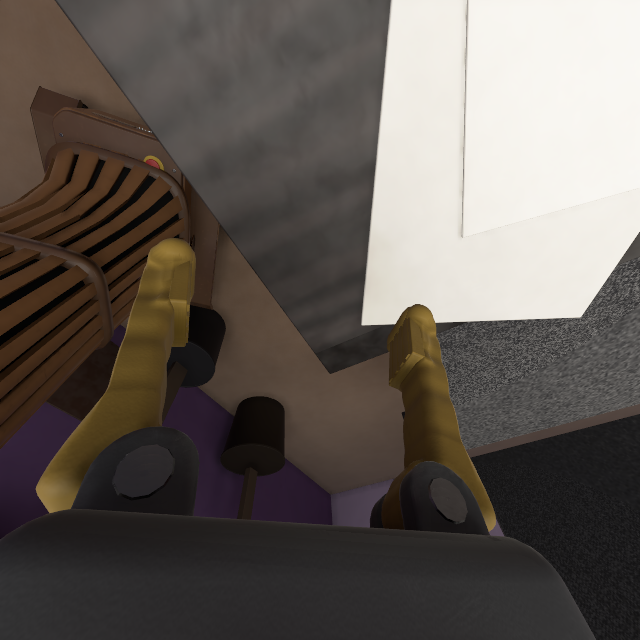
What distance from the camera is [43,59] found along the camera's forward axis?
70.0 cm

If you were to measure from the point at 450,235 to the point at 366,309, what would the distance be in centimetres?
9.1

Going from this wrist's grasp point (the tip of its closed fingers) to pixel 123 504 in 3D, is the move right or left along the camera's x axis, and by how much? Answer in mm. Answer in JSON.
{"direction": "left", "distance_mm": 24}

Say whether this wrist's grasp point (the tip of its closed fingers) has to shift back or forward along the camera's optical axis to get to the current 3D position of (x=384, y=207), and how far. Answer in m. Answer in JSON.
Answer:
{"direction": "forward", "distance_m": 0.064}

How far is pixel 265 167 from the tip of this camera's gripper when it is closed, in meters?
0.108

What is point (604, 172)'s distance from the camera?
18.9 cm

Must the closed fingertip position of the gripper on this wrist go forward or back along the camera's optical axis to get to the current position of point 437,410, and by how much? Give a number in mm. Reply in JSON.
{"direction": "back", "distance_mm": 47}

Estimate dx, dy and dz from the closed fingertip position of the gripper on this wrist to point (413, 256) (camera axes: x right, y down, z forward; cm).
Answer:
(8.6, -4.1, 8.8)

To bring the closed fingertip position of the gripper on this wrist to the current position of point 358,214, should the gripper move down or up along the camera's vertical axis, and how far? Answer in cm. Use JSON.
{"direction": "up", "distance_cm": 6.9}

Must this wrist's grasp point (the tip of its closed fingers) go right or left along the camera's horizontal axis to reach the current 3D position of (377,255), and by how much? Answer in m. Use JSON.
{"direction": "right", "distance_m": 0.055}

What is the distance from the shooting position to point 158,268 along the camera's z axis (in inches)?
3.93

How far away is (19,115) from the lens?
30.10 inches

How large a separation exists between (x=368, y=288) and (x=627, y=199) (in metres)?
0.201

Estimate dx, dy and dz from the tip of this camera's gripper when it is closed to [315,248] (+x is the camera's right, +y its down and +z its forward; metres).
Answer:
(0.005, -0.047, 0.084)

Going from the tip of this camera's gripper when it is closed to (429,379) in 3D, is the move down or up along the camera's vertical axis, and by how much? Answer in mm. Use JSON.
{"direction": "down", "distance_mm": 33}

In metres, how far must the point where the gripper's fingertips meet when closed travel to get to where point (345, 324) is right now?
0.136

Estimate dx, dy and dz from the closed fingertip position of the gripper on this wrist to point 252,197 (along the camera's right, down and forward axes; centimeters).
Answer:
(-4.0, -7.7, 5.9)

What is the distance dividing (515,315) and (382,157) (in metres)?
0.200

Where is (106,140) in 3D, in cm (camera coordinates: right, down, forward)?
(-51.1, -43.0, 64.7)

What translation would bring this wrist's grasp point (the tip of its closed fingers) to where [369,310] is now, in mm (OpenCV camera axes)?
(55, 2, 119)
